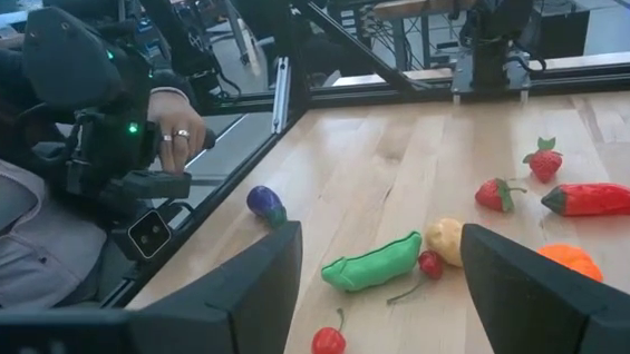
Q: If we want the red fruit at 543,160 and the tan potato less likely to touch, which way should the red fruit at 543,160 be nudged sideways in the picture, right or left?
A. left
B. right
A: B
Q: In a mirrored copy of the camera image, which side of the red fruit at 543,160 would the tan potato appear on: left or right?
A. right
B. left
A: A
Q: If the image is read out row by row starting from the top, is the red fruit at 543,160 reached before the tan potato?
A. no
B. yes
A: B
